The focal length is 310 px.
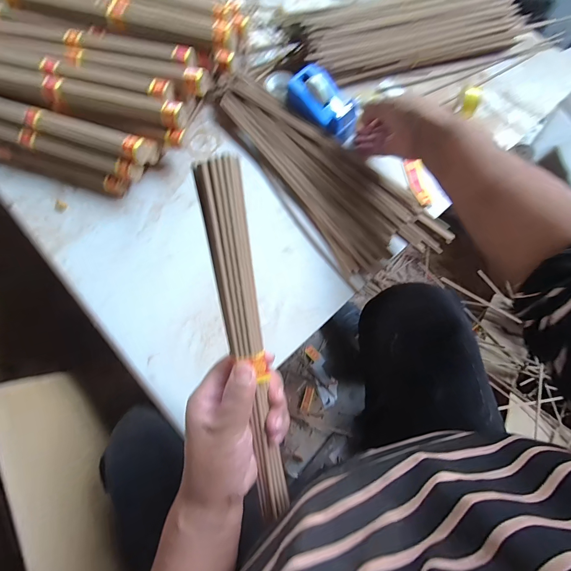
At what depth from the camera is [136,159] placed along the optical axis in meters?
0.388

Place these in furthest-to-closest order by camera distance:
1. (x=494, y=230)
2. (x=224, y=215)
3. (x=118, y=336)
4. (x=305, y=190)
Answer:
(x=305, y=190) > (x=118, y=336) > (x=494, y=230) > (x=224, y=215)

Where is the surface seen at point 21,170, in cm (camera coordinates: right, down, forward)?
(-37.0, -16.2, 43.7)

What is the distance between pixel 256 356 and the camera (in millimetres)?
234

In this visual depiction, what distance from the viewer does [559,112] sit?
649mm

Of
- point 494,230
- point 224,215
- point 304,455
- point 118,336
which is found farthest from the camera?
point 304,455

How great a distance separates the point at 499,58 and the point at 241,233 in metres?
0.553

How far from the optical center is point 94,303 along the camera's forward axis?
38.3cm

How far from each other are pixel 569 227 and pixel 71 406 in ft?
1.985

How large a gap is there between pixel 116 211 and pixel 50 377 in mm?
258

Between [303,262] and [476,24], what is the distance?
1.518 feet

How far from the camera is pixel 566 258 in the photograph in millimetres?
237

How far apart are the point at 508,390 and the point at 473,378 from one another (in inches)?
11.00

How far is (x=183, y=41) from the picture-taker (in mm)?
394

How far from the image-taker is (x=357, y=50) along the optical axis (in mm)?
458

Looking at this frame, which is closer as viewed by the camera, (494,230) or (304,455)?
(494,230)

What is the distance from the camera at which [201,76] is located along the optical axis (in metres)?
0.388

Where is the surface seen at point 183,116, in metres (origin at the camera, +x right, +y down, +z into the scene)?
(-0.129, -0.212, 0.393)

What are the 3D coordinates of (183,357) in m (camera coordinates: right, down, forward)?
(-0.122, 0.087, 0.374)

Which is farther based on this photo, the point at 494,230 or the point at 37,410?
the point at 37,410

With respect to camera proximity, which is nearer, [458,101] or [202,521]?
[202,521]

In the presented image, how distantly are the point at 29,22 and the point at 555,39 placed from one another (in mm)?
790

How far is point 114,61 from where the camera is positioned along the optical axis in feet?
1.308
